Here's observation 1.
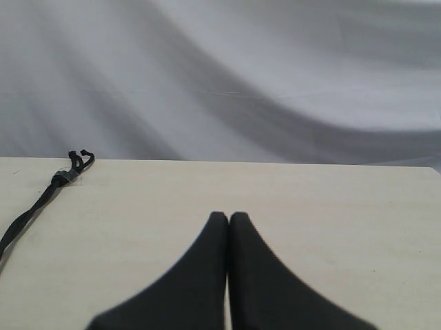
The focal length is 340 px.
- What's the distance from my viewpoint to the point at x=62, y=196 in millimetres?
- Roughly 583 millimeters.
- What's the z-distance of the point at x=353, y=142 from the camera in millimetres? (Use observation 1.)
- Roughly 898 millimeters.
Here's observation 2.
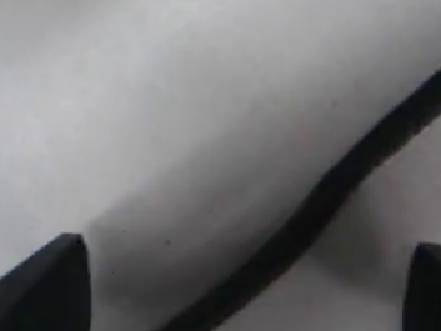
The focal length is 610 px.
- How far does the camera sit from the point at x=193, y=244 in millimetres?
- Roughly 133 millimeters.
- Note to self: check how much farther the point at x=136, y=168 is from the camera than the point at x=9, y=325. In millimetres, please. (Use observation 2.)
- Roughly 46 millimeters.
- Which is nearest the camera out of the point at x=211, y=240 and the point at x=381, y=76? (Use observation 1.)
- The point at x=211, y=240.
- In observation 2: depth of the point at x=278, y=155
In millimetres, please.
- Roughly 129 millimeters.
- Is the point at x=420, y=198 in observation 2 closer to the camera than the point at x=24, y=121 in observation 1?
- Yep.
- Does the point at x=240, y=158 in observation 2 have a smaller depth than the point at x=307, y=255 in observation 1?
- Yep.
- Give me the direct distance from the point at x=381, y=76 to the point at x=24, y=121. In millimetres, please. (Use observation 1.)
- Roughly 911 millimeters.
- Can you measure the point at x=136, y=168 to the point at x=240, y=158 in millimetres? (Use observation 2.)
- Roughly 22 millimeters.
